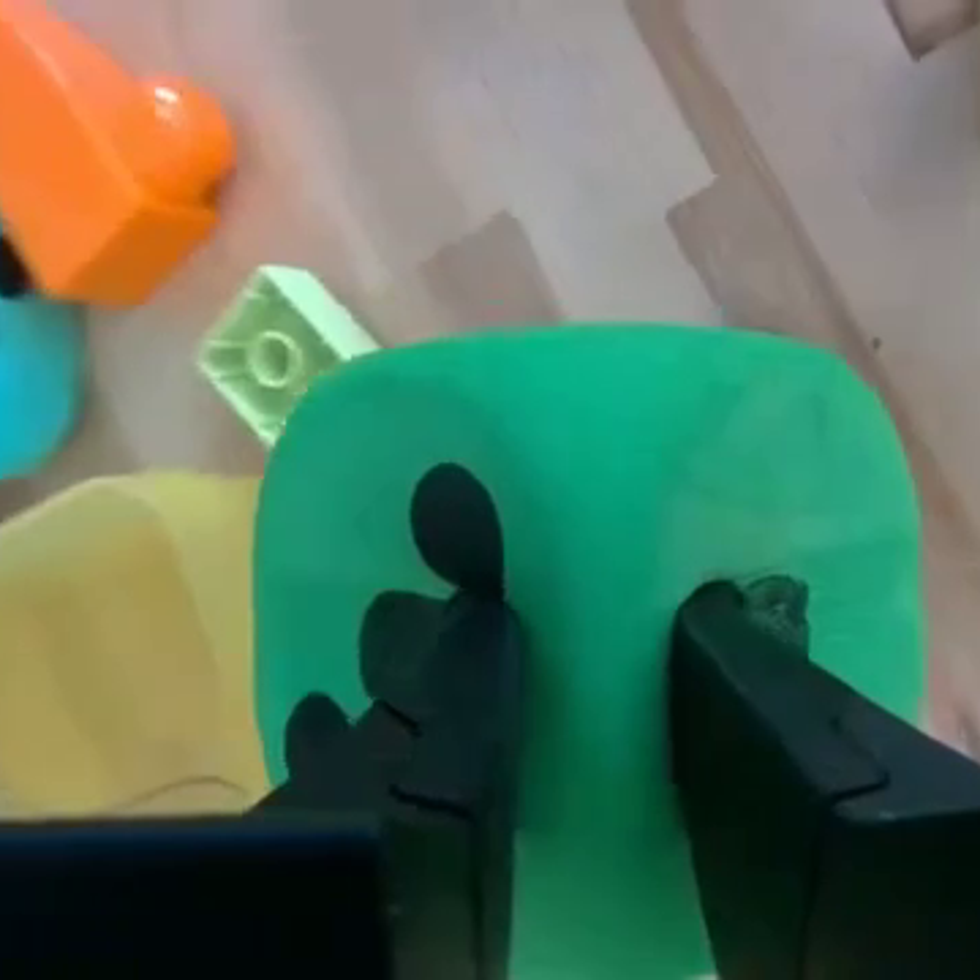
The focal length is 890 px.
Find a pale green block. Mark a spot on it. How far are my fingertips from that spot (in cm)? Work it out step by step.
Where the fingertips would meet: at (606, 639), depth ≈ 10.9 cm
Pale green block: at (287, 336), depth ≈ 21.1 cm
Ahead = object depth − fingertip depth = 21.1 − 10.9 = 10.2 cm
Right of the fingertips ≈ -6.6 cm
Down from the fingertips ≈ -5.4 cm
Straight-line distance = √(ahead² + right² + down²) = √(10.2² + (-6.6)² + (-5.4)²) = 13.3 cm
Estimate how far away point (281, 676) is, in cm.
13.1
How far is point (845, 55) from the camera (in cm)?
17.9
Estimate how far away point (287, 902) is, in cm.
3.4
